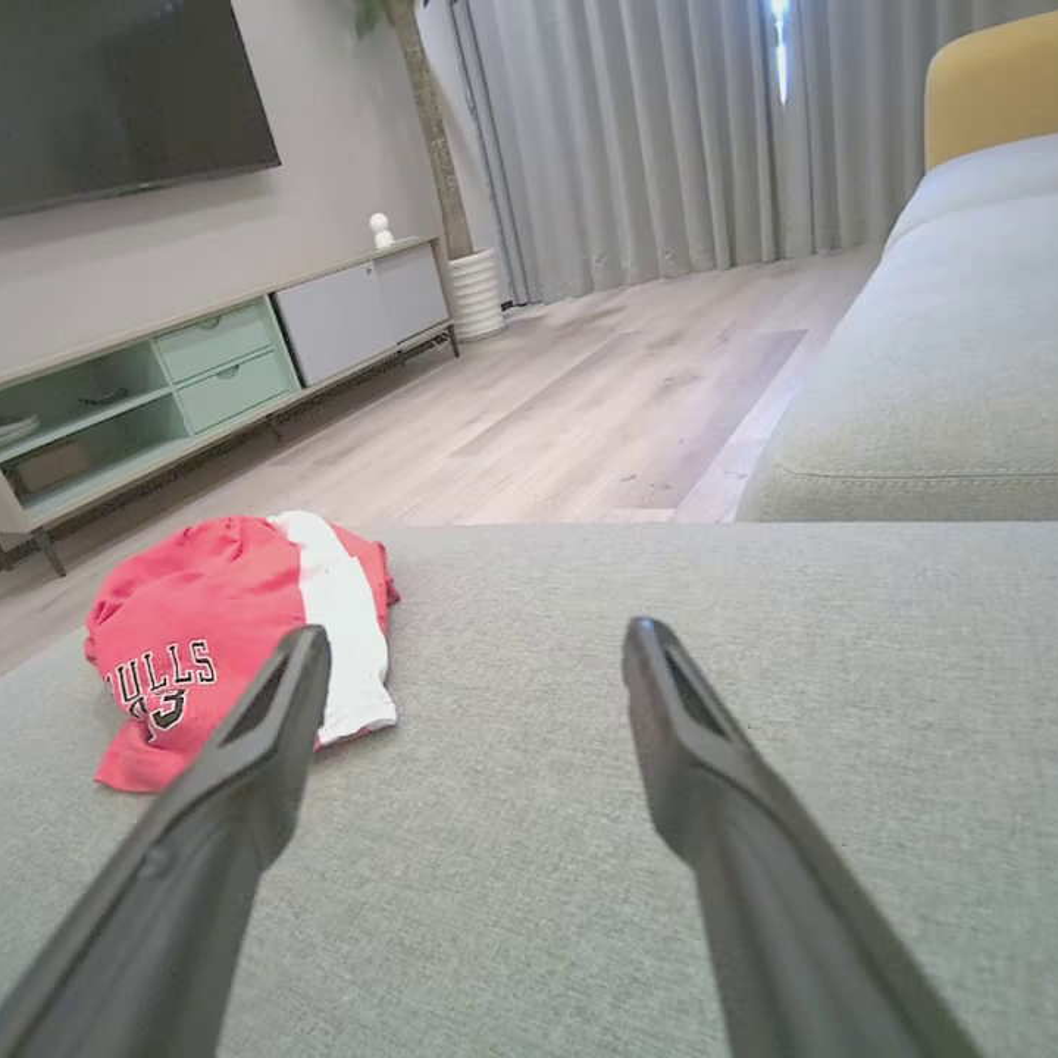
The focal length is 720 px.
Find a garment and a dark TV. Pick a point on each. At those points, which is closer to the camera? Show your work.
Garment: at (247, 578), depth: about 42.0 cm
Dark TV: at (71, 100), depth: about 201.8 cm
Comparison: 42.0 < 201.8
Closer to the camera: garment
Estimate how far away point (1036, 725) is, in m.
0.21
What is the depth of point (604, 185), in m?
3.46
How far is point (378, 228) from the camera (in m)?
2.96
